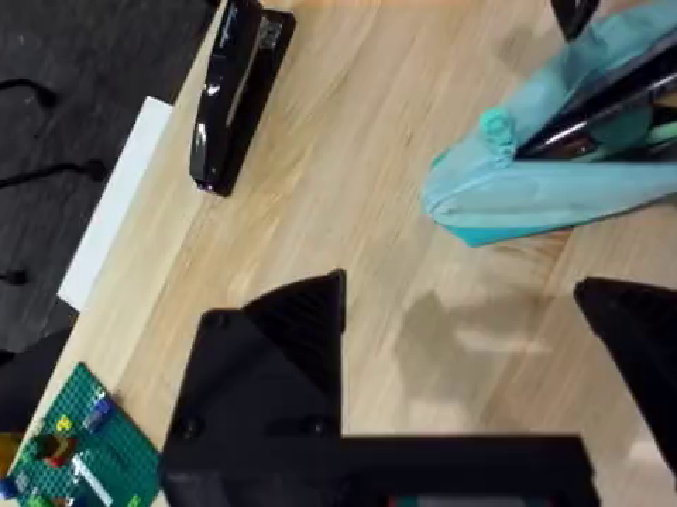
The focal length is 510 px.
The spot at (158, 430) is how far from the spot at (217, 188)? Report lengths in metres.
Looks like 0.238 metres.
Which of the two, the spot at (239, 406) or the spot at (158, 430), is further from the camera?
The spot at (158, 430) is more distant.
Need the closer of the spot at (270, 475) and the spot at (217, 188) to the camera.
It looks like the spot at (270, 475) is nearer.
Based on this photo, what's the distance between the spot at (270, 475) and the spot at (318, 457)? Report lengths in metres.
That's roughly 0.010 metres.
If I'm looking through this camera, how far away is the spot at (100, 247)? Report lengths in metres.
It's roughly 0.921 metres from the lens.
